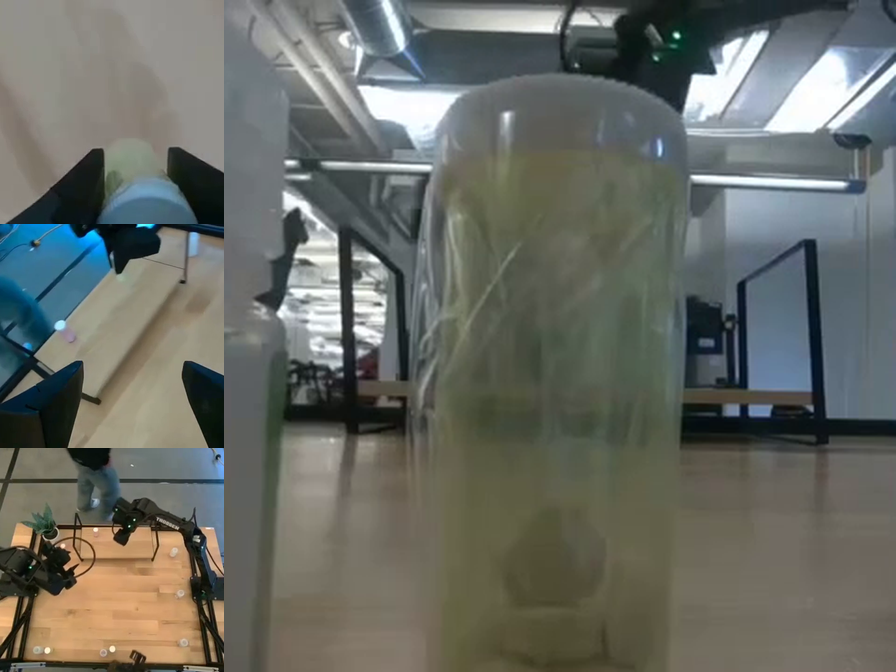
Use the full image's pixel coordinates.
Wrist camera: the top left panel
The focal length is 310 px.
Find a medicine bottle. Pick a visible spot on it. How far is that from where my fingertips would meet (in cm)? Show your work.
Where the fingertips would meet: pixel (133, 159), depth ≈ 10.9 cm
Medicine bottle: pixel (140, 207), depth ≈ 7.2 cm
Ahead = object depth - fingertip depth = 7.2 - 10.9 = -3.7 cm
Right of the fingertips ≈ -0.2 cm
Down from the fingertips ≈ 0.5 cm
Straight-line distance = sqrt(ahead^2 + right^2 + down^2) = sqrt((-3.7)^2 + (-0.2)^2 + 0.5^2) = 3.7 cm
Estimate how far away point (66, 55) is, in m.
0.23
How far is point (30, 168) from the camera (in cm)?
28.2
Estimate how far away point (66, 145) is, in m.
0.23
